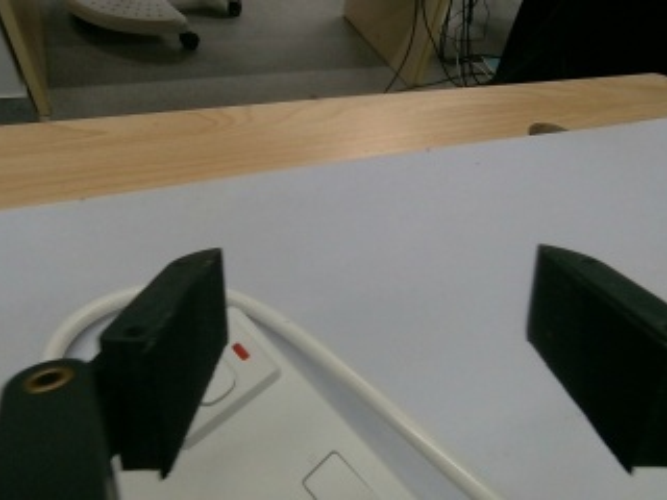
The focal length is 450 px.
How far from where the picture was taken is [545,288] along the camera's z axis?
97 millimetres

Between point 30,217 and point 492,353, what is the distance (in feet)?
0.716

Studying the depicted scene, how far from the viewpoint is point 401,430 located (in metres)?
0.152

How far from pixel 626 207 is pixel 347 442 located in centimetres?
25.1

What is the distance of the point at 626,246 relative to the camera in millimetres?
262

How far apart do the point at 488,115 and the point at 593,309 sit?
329 mm

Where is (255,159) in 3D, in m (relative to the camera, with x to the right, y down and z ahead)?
(-0.050, -0.058, 0.290)

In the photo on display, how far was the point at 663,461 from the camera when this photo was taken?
7.2 centimetres

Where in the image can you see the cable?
[359, 392]

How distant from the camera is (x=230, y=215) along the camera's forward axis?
0.227 meters

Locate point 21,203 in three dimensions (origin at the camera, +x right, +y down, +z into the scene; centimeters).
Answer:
(-16.5, -2.5, 23.7)

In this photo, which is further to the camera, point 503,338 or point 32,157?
point 32,157

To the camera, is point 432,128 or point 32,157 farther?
point 432,128

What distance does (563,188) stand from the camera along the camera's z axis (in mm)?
289

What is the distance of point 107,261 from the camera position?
0.197 meters

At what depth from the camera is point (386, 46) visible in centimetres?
166.5

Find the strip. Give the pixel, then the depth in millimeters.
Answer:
(276, 446), 135 millimeters

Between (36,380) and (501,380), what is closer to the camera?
(36,380)

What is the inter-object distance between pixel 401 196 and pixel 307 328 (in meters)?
0.103
